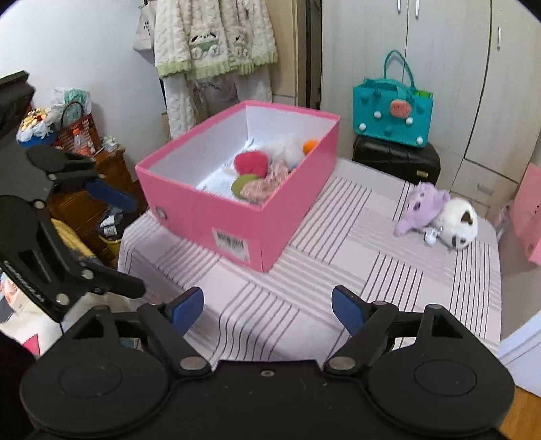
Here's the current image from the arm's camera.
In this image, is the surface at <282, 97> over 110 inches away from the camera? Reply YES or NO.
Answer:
NO
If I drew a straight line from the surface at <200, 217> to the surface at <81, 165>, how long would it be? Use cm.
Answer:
roughly 15.1 centimeters
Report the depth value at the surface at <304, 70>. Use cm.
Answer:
Roughly 109.3 centimeters.
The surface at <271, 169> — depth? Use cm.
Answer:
The depth is 42.3 centimeters.
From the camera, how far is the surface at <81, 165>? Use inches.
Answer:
I'd estimate 7.3 inches.
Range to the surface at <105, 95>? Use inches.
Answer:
Its depth is about 40.9 inches.
